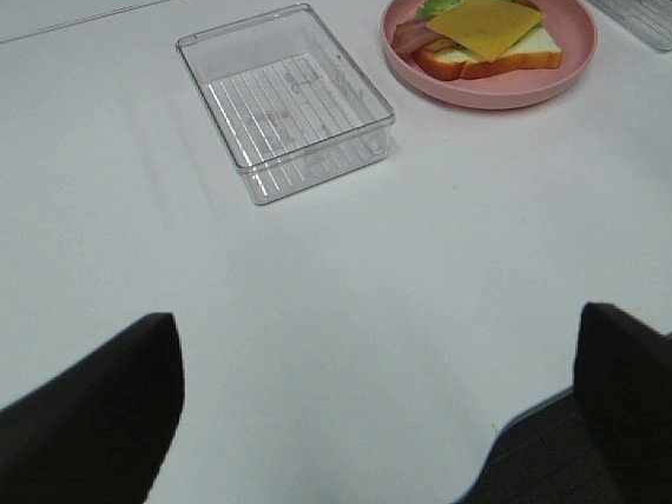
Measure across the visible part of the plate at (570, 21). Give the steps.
Real size ≈ 20.6 cm
Edges: (382, 39), (597, 39)
Size in the image = 597 - 382 = 215 px
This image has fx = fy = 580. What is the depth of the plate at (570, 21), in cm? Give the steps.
Depth = focal length * real size / size in the image = 580 * 20.6 / 215 = 55.6 cm
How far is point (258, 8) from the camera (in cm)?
65.6
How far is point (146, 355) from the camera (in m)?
0.103
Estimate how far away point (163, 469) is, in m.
0.337
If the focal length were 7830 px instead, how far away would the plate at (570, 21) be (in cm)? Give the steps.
Depth = focal length * real size / size in the image = 7830 * 20.6 / 215 = 750.2 cm
